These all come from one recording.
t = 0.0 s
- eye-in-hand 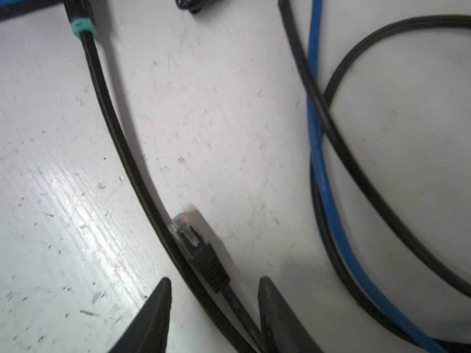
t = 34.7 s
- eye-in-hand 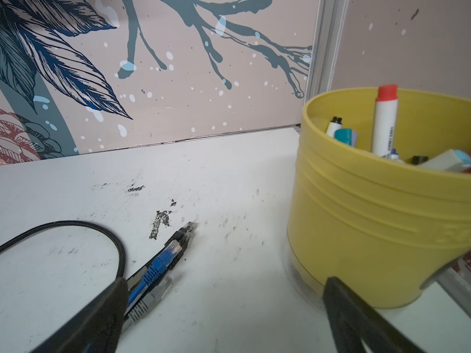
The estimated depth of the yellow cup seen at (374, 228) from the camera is 11.0 cm.
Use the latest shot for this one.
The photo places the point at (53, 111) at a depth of 40.6 cm.
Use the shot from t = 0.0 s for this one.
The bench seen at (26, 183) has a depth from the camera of 10.4 cm.
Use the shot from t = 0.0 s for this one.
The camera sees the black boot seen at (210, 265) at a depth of 10.5 cm.
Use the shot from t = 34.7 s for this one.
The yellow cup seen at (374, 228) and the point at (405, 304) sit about 8.2 cm from each other.
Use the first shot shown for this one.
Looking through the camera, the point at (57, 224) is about 10.5 cm away.
